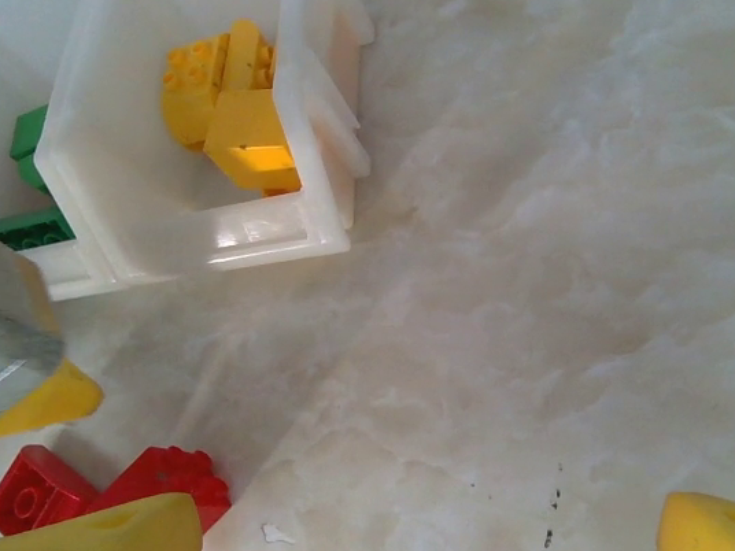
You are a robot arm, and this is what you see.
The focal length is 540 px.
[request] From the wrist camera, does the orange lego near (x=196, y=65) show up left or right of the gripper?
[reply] Left.
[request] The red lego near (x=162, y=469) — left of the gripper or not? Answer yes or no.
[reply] Yes.
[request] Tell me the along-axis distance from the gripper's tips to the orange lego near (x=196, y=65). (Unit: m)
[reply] ~0.241 m.
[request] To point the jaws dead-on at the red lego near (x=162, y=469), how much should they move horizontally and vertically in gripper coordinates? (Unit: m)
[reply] 0.107 m to the left; 0.077 m down.
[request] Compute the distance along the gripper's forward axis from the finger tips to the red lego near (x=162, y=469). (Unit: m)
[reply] ~0.099 m.
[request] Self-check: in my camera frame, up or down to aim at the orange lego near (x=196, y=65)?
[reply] Up.
